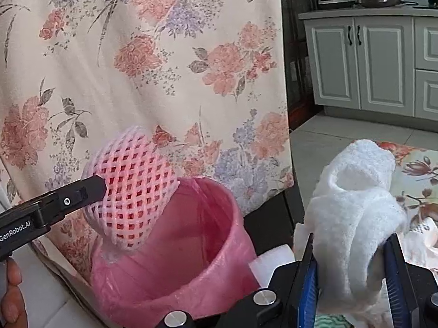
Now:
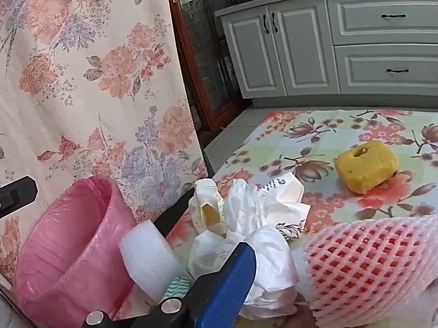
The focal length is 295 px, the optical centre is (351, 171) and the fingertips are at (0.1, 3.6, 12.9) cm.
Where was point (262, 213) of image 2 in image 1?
[422, 259]
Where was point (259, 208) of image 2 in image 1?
[424, 257]
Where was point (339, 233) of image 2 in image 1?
out of view
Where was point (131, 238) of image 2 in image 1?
[266, 261]
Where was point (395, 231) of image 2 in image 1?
out of view
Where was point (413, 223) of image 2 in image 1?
out of view
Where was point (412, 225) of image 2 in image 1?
out of view
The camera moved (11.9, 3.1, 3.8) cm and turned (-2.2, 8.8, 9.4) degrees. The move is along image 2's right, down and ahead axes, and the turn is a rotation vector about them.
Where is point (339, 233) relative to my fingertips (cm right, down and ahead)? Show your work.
Match in image 1: out of view, so can't triangulate
Estimated depth ≈ 21.3 cm
Right of the camera = (x - centre x) * depth / focal length = (339 - 351) * 21.3 / 295 = -0.9 cm
Down from the camera = (y - centre y) * depth / focal length = (233 - 171) * 21.3 / 295 = 4.5 cm
Offset = (right, down, depth) - fingertips = (-0.9, 4.5, 21.3) - (0.1, 3.6, 12.9) = (-1.0, 0.9, 8.4) cm
Between the fingers? no
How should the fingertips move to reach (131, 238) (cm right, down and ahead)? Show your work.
Match in image 1: (266, 261)
Lens distortion: too large to triangulate
Estimated depth ≈ 24.3 cm
Right of the camera ≈ -23.5 cm
Down from the camera ≈ 7.1 cm
Offset = (right, down, depth) - fingertips = (-23.5, 7.1, 24.3) - (0.1, 3.6, 12.9) = (-23.6, 3.5, 11.4) cm
Between the fingers? no
